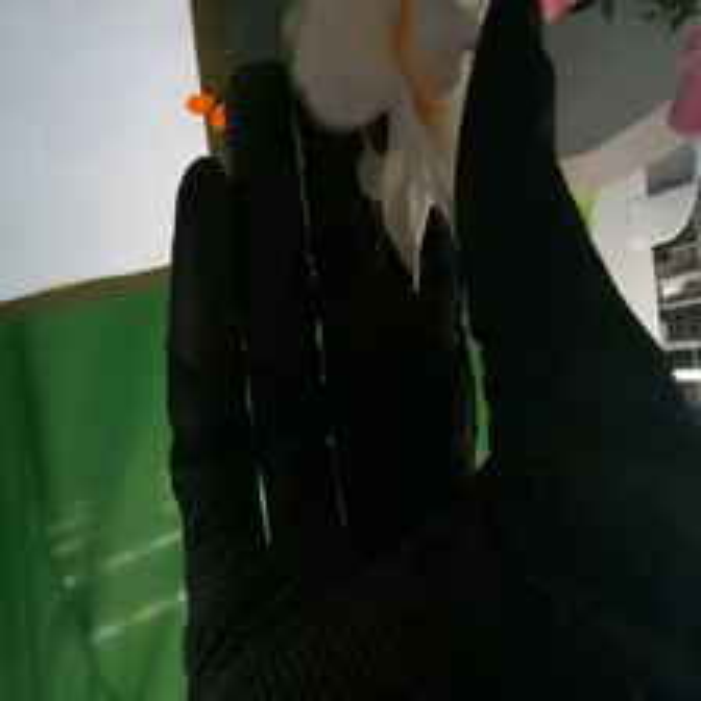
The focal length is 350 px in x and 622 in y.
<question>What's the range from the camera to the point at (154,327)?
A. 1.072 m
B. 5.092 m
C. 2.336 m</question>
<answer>A</answer>
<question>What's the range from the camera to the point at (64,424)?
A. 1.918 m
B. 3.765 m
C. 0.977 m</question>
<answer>C</answer>
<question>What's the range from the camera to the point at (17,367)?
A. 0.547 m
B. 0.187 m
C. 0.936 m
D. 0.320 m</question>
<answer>C</answer>
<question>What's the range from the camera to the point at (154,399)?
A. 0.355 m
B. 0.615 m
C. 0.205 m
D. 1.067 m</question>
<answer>D</answer>
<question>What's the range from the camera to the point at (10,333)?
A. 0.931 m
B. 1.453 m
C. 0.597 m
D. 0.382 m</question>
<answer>A</answer>
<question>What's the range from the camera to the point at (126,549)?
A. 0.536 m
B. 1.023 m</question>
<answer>B</answer>
